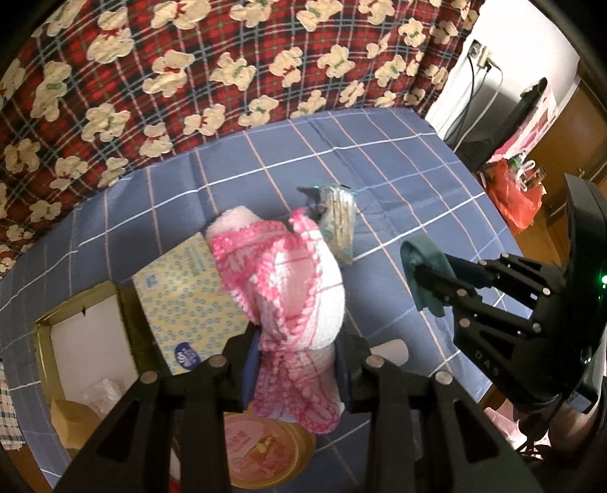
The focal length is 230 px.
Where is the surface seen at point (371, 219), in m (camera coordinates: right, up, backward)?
(0.106, 0.056, -0.314)

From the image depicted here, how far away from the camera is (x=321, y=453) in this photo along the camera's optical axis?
0.190m

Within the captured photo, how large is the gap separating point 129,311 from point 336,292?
0.756 ft

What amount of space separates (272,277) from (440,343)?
0.282 m

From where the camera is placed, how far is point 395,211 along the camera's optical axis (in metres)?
0.325

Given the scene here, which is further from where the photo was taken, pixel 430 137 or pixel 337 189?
pixel 430 137

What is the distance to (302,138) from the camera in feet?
1.214

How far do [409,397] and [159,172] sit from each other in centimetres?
41.3

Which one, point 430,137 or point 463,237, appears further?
point 430,137

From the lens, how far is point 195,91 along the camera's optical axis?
0.817ft

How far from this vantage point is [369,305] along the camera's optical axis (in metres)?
0.266

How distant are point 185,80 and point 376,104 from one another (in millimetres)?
427

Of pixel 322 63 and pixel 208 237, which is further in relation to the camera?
pixel 322 63

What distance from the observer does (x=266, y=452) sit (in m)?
0.150

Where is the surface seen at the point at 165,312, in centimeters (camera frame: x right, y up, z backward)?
(-12.2, -5.0, -18.7)

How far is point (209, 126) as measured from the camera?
0.328 metres

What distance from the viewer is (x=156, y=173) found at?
0.313 meters
